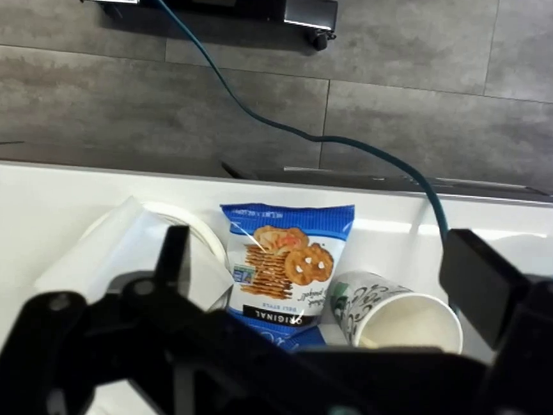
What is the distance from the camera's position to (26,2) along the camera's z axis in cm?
113.9

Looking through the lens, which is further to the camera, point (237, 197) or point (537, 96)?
point (537, 96)

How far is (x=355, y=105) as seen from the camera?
4.391 ft

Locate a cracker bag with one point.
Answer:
(288, 265)

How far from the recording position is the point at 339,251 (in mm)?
428

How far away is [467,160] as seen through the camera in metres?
1.428

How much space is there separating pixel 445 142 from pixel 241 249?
112.4cm

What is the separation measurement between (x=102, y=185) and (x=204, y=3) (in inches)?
32.25

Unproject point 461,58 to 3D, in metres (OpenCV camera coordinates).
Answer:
(0.512, -0.418, 1.371)

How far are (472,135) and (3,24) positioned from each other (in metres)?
1.318

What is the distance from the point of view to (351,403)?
0.073m

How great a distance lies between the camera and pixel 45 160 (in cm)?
120.8

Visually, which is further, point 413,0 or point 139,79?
point 413,0

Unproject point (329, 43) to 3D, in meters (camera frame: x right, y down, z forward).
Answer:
(0.141, -0.448, 1.294)

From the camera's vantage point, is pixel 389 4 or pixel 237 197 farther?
pixel 389 4

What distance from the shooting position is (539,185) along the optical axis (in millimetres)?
1485

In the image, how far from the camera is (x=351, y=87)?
132.8cm

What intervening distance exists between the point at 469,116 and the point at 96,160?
3.479 ft
